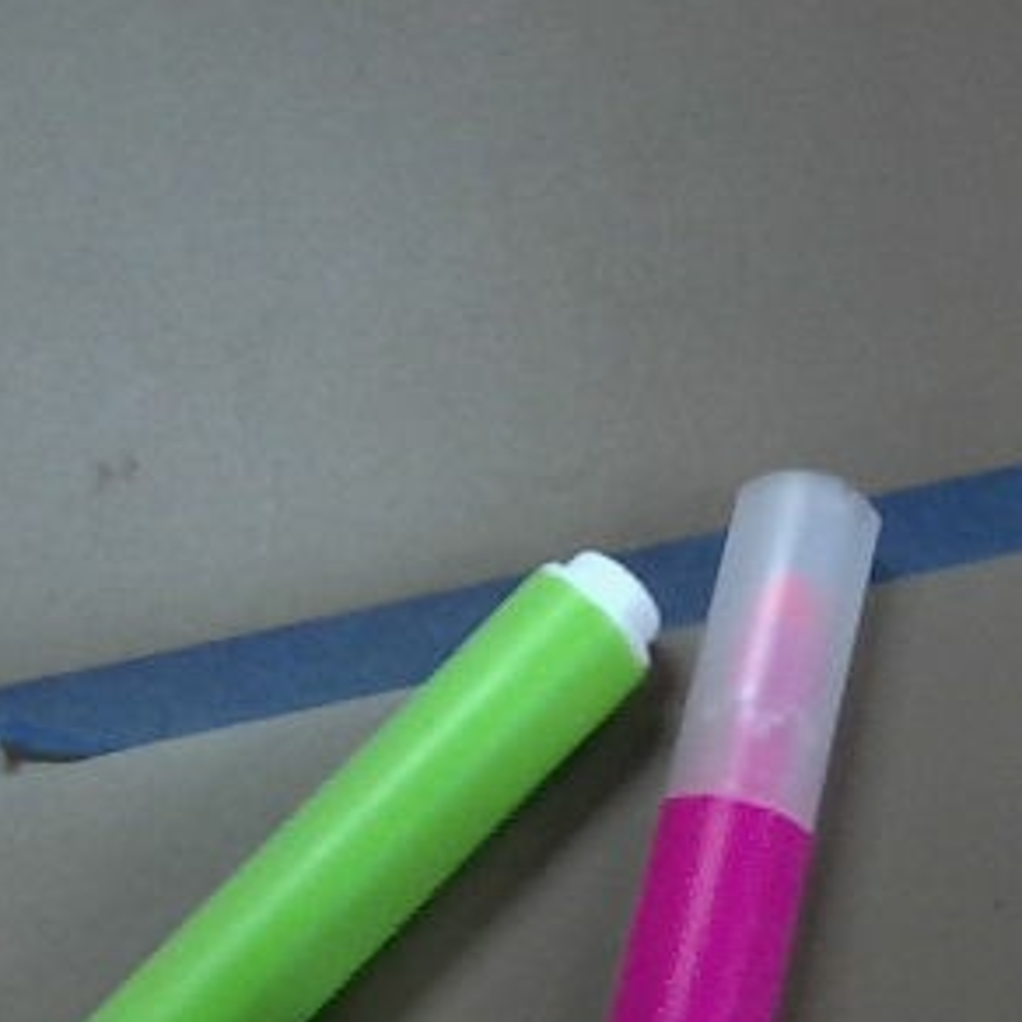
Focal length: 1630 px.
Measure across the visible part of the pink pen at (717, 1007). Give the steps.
Physical size ≈ 1.5 cm
Edges: (621, 984), (770, 1020)
Size in the image = √((770 − 621)² + (1020 − 984)²) = 153 px
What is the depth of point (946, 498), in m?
0.180
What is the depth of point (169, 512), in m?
0.184
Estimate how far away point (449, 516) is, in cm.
18.2
